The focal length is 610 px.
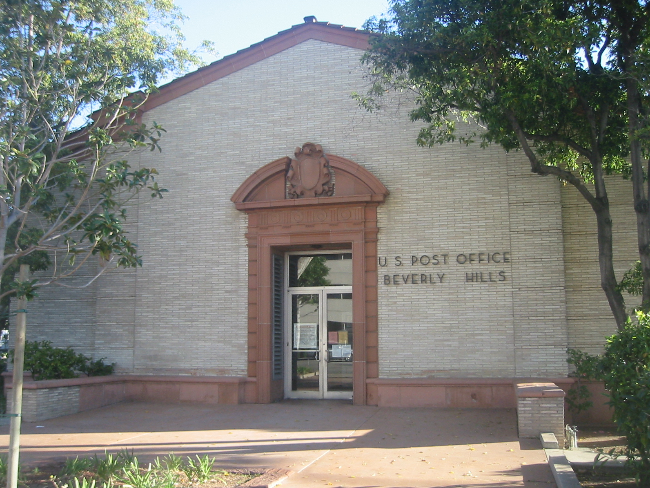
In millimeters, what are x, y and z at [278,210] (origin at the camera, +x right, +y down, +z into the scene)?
(-1087, -773, 14187)

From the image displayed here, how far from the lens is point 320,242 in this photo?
45.9 ft

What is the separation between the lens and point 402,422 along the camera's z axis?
11.2m

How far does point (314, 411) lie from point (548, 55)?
26.2 feet

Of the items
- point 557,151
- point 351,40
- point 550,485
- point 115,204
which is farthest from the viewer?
point 351,40

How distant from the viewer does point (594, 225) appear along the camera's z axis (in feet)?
42.3

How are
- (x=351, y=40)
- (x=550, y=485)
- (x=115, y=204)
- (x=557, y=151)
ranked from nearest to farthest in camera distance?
(x=550, y=485)
(x=115, y=204)
(x=557, y=151)
(x=351, y=40)

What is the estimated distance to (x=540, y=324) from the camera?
1250 centimetres

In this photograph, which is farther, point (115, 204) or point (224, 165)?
point (224, 165)

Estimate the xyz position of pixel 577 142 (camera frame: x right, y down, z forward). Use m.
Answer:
(4.76, -1.92, 11.53)

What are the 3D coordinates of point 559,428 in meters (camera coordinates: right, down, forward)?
(3.60, 2.84, 9.40)

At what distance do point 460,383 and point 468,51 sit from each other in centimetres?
642

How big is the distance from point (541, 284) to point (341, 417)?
4912mm

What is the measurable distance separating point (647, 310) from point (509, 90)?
430cm

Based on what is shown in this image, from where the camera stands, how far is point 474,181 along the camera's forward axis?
1322cm

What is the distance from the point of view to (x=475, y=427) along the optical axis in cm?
1057

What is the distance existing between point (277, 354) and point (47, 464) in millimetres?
6569

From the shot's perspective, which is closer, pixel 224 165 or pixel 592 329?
pixel 592 329

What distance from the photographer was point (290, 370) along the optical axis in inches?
573

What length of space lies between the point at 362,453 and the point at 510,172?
716cm

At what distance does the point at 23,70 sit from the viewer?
1018 cm

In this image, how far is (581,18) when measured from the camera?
989cm
